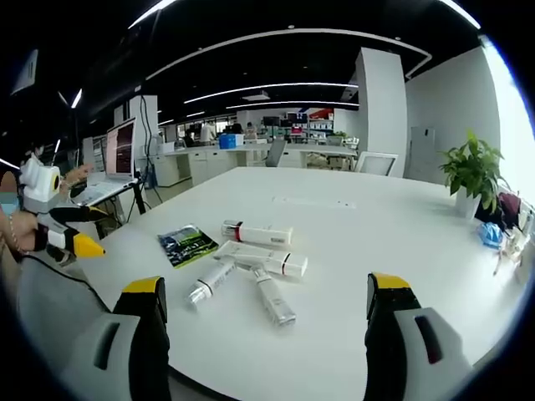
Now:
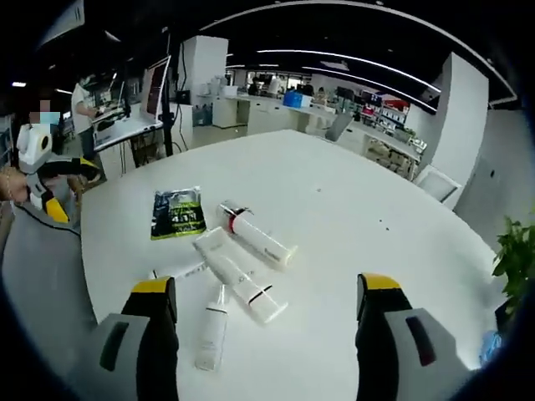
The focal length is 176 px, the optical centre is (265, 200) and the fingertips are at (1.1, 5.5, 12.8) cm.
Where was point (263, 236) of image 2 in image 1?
[264, 232]
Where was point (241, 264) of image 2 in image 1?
[259, 254]
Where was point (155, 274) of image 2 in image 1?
[201, 281]
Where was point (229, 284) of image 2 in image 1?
[260, 267]
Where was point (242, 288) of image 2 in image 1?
[272, 263]
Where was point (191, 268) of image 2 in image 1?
[228, 267]
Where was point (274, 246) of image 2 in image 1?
[276, 234]
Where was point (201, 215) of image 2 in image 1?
[209, 238]
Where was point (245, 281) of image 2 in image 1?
[270, 261]
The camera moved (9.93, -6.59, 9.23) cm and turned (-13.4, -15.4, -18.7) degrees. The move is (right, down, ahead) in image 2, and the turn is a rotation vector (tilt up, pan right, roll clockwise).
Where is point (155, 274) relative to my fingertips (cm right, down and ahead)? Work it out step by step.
Same point in image 1: (201, 281)
Lens distortion: too large to triangulate
Estimated depth ≈ 19.8 cm
Right of the camera ≈ -15.7 cm
Down from the camera ≈ 10.6 cm
Offset = (right, down, depth) - fingertips = (-15.7, 10.6, 19.8) - (1.1, 5.5, 12.8) = (-16.8, 5.1, 7.0) cm
Between the fingers? no
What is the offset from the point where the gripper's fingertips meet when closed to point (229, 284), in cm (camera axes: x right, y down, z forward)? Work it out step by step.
Same point in image 1: (260, 267)
Lens distortion: small
Corrected for the turn = (260, 267) rotated by (13.4, 15.4, 18.7) degrees = (292, 227)
Disparity in x = 292 - 229 = 63 px
Pixels from centre = 292 - 265 = 27 px
Depth = (focal length * move right - pixels from centre * move ahead) / disparity = (176 * 9.93 - 27 * 9.23) / 63 = (1747.68 - 249.21) / 63 = 1498.47 / 63 = 23.8 cm
Right of the camera ≈ -5.4 cm
Down from the camera ≈ 12.6 cm
Offset = (right, down, depth) - fingertips = (-5.4, 12.6, 23.8) - (1.1, 5.5, 12.8) = (-6.5, 7.1, 11.0) cm
Between the fingers? no
